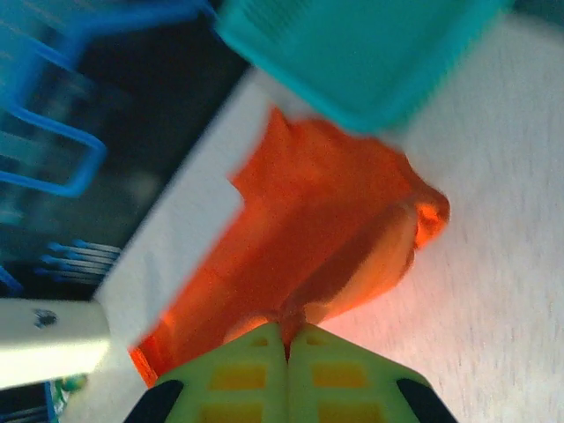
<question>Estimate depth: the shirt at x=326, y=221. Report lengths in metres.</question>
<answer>About 0.442m</answer>
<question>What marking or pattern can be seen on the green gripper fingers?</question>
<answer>They have yellow-orange blocky sections set in rows along them.</answer>
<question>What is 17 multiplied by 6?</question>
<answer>17 multiplied by 6 is 102.</answer>
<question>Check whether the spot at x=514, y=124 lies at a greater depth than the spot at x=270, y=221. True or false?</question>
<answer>False</answer>
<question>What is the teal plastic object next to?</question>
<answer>The orange cloth item</answer>
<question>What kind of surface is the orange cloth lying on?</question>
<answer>It is lying on a pale, whitish flat surface.</answer>
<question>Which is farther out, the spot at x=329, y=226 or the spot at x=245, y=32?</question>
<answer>The spot at x=245, y=32</answer>
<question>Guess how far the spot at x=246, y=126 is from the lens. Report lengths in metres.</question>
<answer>About 0.600m</answer>
